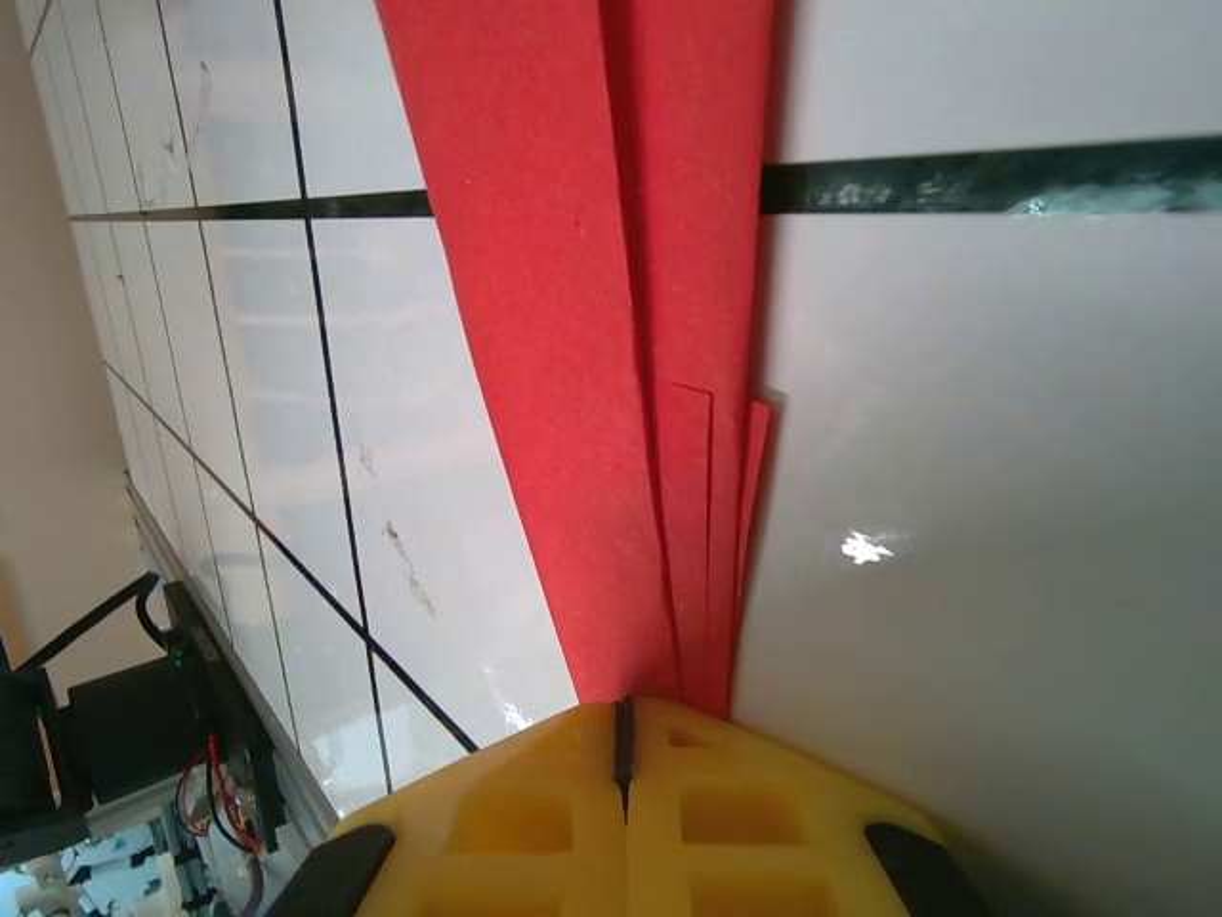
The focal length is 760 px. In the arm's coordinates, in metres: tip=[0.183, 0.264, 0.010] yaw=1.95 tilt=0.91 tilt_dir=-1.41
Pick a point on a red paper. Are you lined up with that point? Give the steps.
Red paper: pixel (503, 81)
Going straight down, the gripper lands at: (653, 730)
Error right in the image ~ -0.017 m
Error up in the image ~ 0.077 m
Image right, in the arm's axes = (cos(yaw), sin(yaw)) = (cos(1.95), sin(1.95)) = (-0.370, 0.929)
Image up, in the arm's axes = (-sin(yaw), cos(yaw)) = (-0.929, -0.370)
Move = error right * image right + error up * image up = -0.017 * (-0.370, 0.929) + 0.077 * (-0.929, -0.370) = (-0.065, -0.044) m
Target = tip + move = (0.183, 0.264) + (-0.065, -0.044) = (0.118, 0.220) m
Length of the move = sqrt((-0.065)**2 + (-0.044)**2) = 0.078 m
Lined up (within 0.02 m)? 0.078 >= 0.02, so no
